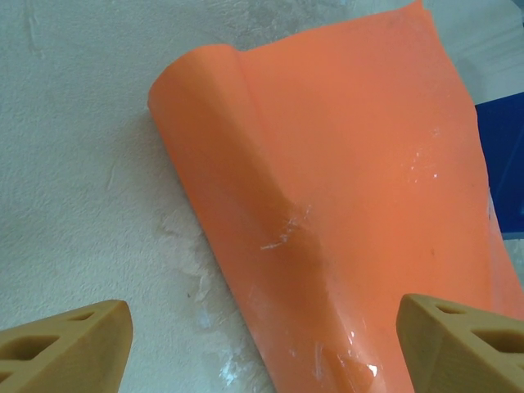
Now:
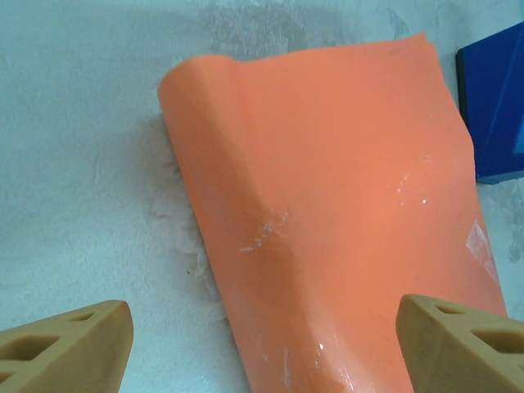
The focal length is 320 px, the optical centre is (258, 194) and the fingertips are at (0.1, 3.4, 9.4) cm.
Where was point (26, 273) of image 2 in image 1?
[21, 275]
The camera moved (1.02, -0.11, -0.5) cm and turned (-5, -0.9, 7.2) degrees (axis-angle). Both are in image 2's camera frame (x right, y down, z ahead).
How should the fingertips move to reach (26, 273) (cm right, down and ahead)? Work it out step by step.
In image 1: (21, 275)
Lens distortion: small
With the camera's turn undone = (21, 275) rotated by (5, 0.9, -7.2) degrees = (44, 273)
Parallax in x = 44 - 26 = 18 px
Pixels from centre = 44 - 258 = -214 px
Depth = (focal length · move right - pixels from centre · move ahead) / parallax = (320 · 1.02 - (-214) · (-0.5)) / 18 = (326.4 - 107) / 18 = 219.4 / 18 = 12.2 cm
Right of the camera ≈ -9.0 cm
Down from the camera ≈ 3.0 cm
From the fingertips = (right, down, depth) - fingertips = (-9.0, 3.0, 12.2) - (0.1, 3.4, 9.4) = (-9.1, -0.4, 2.8) cm
Is that point where the fingertips would close? no
